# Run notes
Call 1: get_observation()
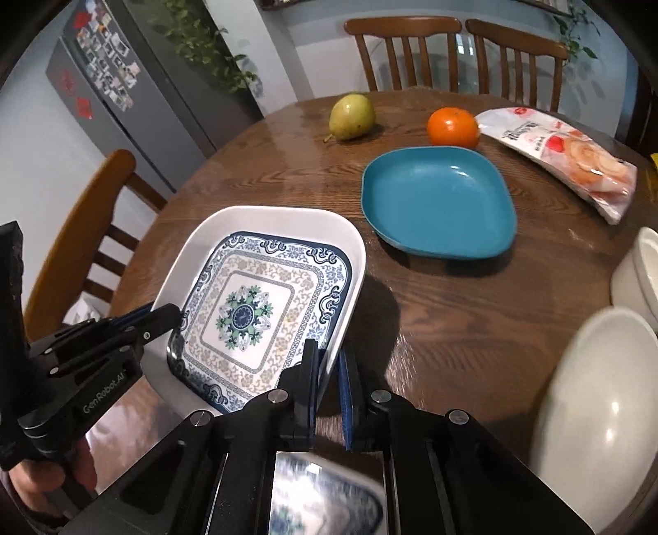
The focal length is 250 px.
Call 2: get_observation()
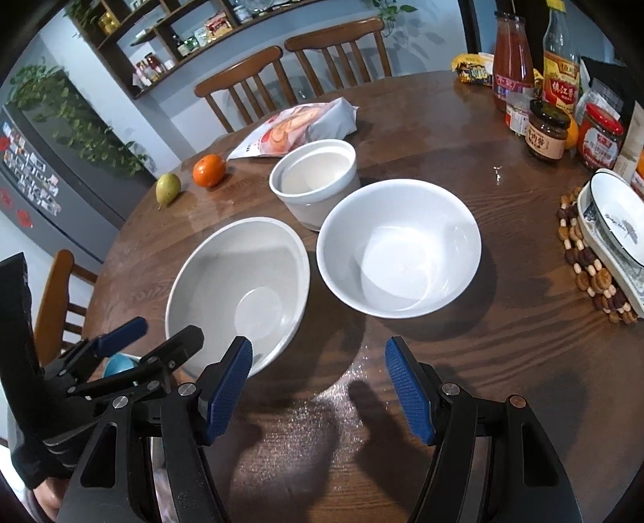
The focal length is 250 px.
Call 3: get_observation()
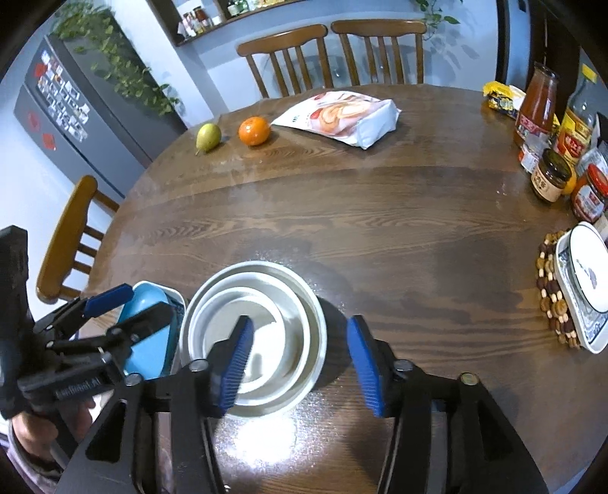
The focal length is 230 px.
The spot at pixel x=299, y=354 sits 166 millimeters from the camera.
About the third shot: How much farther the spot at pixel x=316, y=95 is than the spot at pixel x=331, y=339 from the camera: 203 millimeters.
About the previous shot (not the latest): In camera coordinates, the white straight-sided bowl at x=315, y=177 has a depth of 243 millimeters.
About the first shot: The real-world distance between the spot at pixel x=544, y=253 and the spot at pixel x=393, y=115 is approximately 282 millimeters.
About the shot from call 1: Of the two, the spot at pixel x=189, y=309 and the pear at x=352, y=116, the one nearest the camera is the spot at pixel x=189, y=309.
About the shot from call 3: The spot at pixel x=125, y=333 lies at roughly 110 millimeters from the camera.
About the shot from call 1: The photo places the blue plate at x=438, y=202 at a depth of 205 millimeters.
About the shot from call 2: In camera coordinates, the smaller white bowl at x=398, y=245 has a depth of 205 millimeters.
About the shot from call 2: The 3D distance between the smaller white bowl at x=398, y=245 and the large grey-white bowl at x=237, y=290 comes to 157 millimeters.
